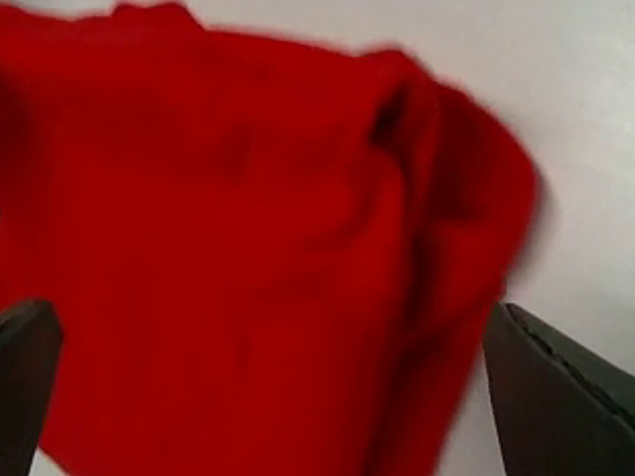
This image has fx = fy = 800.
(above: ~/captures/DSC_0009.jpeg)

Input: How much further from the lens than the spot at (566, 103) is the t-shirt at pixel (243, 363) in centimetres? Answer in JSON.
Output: {"estimate_cm": 4.4}
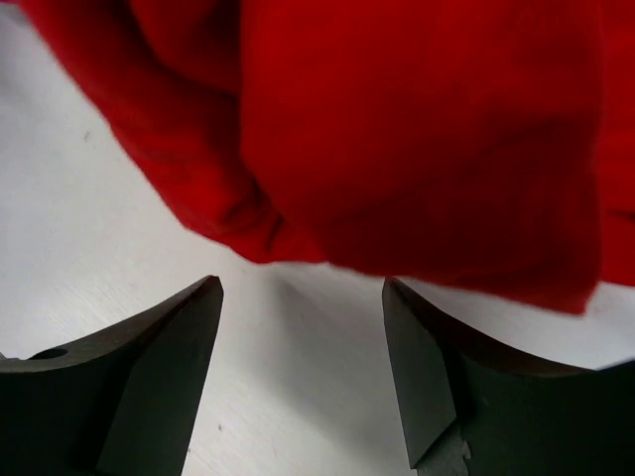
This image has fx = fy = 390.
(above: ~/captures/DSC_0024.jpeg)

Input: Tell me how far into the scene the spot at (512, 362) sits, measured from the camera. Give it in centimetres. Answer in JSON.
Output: {"estimate_cm": 7.1}
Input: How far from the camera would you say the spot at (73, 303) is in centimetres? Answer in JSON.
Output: {"estimate_cm": 25.5}
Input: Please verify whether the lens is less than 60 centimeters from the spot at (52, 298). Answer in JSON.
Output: {"estimate": true}
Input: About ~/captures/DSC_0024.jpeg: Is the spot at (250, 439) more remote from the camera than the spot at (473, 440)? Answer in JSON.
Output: {"estimate": true}
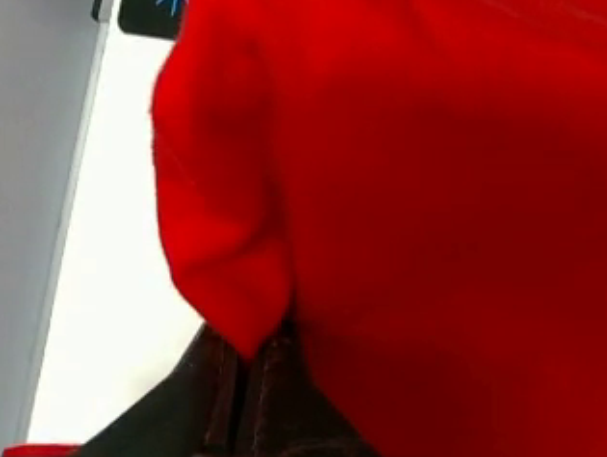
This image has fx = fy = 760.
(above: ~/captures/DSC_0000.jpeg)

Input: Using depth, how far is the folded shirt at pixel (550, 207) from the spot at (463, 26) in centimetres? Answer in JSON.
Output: {"estimate_cm": 4.3}
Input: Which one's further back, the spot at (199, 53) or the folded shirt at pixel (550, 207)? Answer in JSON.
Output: {"estimate": "folded shirt at pixel (550, 207)"}
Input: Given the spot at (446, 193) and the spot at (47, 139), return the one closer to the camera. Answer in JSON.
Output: {"estimate": "spot at (446, 193)"}
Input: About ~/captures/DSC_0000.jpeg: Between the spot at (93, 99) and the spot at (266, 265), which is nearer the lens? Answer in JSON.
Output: {"estimate": "spot at (266, 265)"}
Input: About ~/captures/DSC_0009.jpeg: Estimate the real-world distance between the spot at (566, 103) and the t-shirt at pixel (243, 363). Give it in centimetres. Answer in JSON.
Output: {"estimate_cm": 13.9}
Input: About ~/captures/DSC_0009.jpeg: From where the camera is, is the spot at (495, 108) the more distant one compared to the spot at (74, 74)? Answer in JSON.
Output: {"estimate": false}
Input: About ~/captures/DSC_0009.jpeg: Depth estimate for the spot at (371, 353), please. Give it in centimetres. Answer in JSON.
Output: {"estimate_cm": 23.9}
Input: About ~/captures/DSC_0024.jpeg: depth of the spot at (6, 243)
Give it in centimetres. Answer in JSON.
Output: {"estimate_cm": 27.0}
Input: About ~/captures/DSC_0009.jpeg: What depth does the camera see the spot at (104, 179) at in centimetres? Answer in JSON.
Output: {"estimate_cm": 32.5}
